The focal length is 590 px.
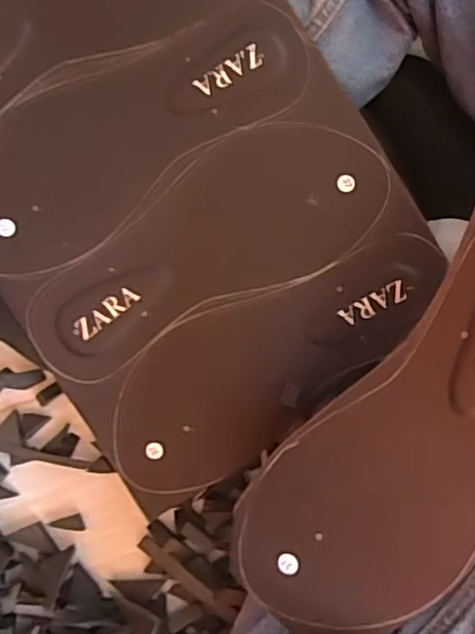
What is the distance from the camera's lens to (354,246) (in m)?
0.372

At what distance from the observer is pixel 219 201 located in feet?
1.260

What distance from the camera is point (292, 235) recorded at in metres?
0.380

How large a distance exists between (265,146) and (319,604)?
262 millimetres

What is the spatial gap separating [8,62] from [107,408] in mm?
229

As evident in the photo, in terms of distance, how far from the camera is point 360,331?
1.243 feet

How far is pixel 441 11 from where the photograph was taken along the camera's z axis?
34.2 centimetres

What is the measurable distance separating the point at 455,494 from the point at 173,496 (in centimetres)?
20.0

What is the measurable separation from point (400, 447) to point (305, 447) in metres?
0.050

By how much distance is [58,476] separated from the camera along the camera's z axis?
47.0cm

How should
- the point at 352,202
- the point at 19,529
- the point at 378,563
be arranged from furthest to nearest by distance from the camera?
the point at 19,529 > the point at 352,202 > the point at 378,563

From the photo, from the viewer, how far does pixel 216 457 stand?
0.407 metres

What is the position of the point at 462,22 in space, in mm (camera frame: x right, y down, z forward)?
(141, -185, 340)

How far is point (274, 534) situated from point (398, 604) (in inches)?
2.79

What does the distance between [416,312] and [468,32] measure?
18.1cm

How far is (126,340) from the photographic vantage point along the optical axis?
0.405 meters

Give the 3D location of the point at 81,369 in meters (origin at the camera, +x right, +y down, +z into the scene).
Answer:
(-0.097, 0.031, 0.411)

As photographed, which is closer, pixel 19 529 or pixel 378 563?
pixel 378 563

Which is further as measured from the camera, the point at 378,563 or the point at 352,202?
the point at 352,202

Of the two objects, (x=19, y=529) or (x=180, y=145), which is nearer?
(x=180, y=145)

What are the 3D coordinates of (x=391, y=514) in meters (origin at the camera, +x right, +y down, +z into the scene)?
(0.078, 0.096, 0.297)

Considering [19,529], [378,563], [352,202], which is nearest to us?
[378,563]

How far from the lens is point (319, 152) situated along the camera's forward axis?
0.365 m
